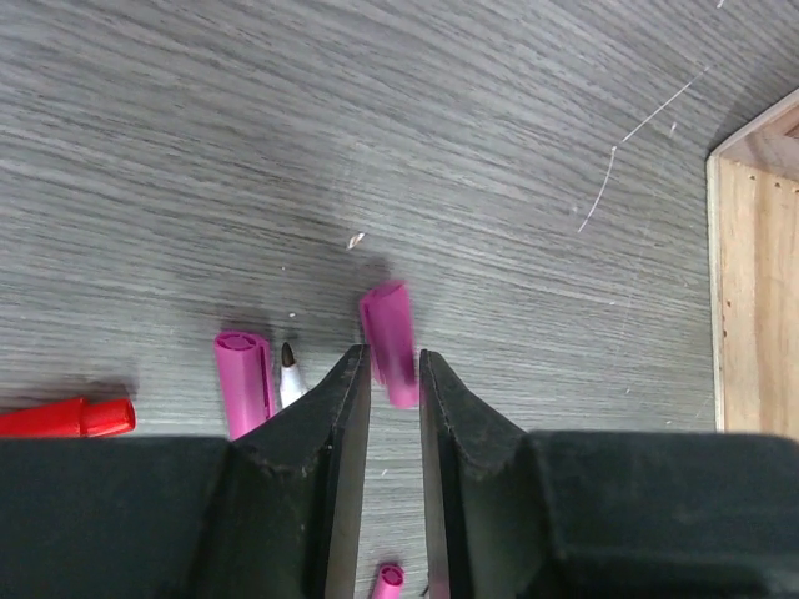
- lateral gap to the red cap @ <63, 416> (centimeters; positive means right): -8.2
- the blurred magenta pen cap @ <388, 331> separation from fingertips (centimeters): 1.0
